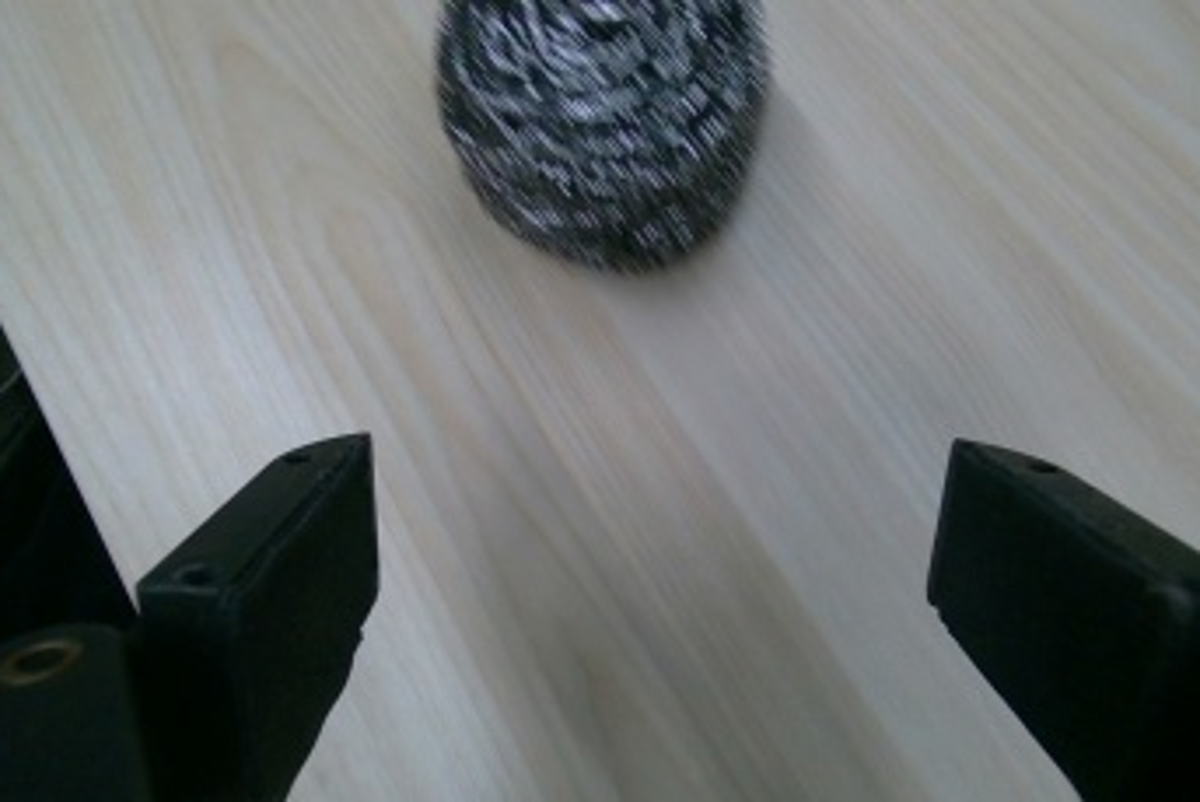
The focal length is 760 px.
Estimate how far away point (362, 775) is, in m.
0.14
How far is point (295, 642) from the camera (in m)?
0.07
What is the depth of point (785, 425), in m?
0.15
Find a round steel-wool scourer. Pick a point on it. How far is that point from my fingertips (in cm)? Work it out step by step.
Where the fingertips would meet: pixel (639, 464), depth ≈ 11.2 cm
Round steel-wool scourer: pixel (603, 92), depth ≈ 12.0 cm
Ahead = object depth - fingertip depth = 12.0 - 11.2 = 0.8 cm
Right of the fingertips ≈ -0.5 cm
Down from the fingertips ≈ -5.8 cm
Total distance = sqrt(ahead^2 + right^2 + down^2) = sqrt(0.8^2 + (-0.5)^2 + (-5.8)^2) = 5.9 cm
